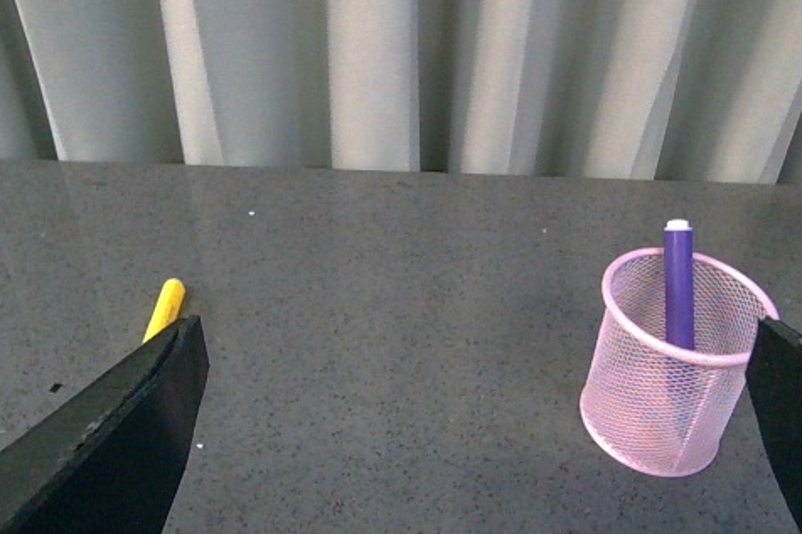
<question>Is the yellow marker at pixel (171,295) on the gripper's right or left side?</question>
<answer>Left.</answer>
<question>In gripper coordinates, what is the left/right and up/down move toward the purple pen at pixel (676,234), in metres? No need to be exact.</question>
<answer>0.14 m to the right / 0.13 m down.</answer>
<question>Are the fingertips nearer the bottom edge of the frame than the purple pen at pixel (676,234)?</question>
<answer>Yes.</answer>
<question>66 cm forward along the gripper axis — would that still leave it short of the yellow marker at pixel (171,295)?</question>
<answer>No.</answer>
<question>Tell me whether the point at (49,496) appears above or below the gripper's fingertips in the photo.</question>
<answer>Below.</answer>
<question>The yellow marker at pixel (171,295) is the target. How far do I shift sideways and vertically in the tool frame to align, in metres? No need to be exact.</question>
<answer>0.17 m to the left / 0.22 m down.</answer>
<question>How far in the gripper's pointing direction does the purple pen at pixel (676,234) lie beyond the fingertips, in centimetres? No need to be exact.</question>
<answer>23 cm.</answer>
